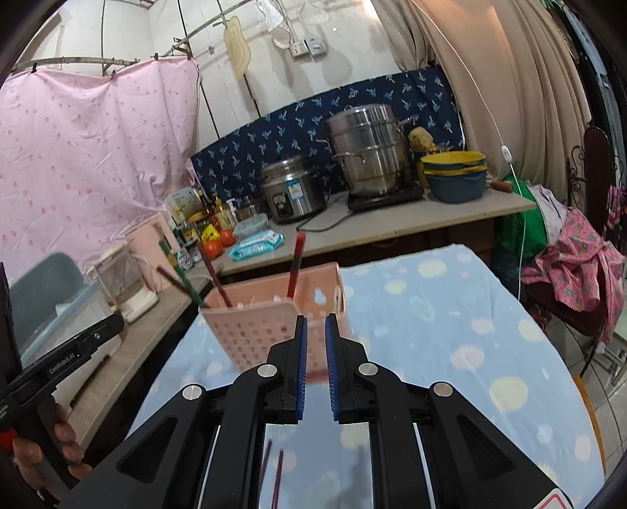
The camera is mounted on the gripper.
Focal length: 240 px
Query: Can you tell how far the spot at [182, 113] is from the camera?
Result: 102.5 cm
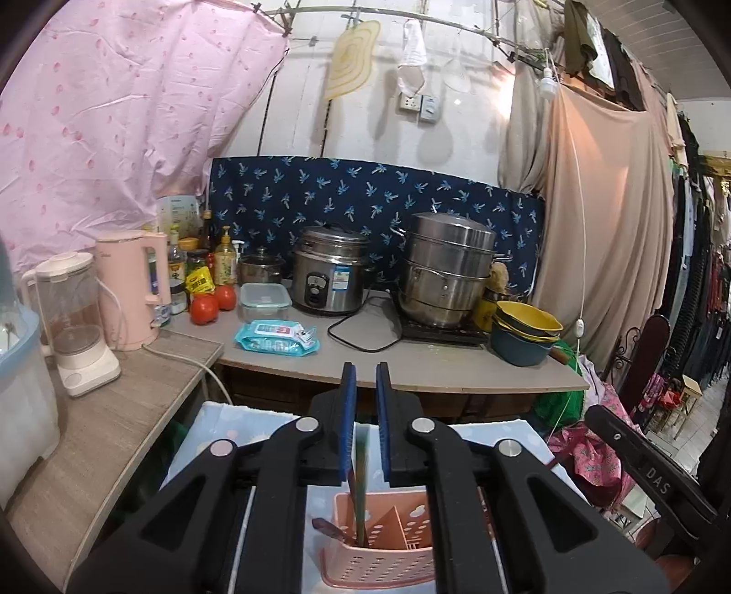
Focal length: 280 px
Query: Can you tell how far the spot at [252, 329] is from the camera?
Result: 64.4 cm
